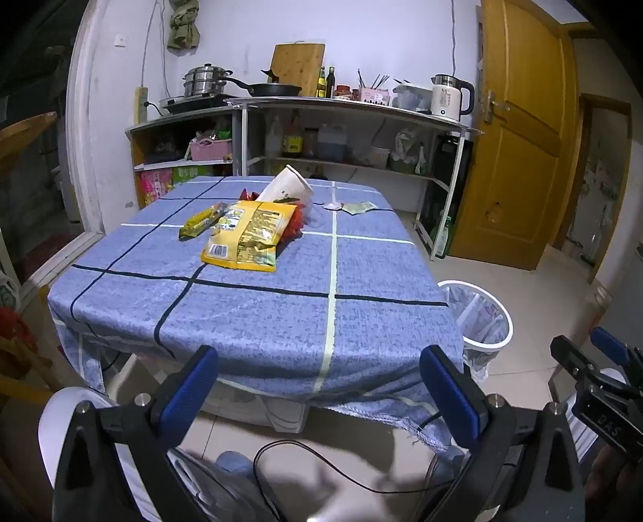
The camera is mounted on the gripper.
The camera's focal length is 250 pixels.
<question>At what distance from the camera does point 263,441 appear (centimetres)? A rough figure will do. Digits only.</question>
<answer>48</answer>
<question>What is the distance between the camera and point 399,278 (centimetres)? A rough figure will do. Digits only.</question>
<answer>32</answer>
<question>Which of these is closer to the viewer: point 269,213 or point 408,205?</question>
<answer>point 269,213</answer>
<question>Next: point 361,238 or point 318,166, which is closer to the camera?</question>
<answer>point 361,238</answer>
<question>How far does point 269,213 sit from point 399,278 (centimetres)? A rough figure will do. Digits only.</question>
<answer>20</answer>
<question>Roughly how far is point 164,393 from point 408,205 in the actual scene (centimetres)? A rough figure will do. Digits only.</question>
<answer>170</answer>
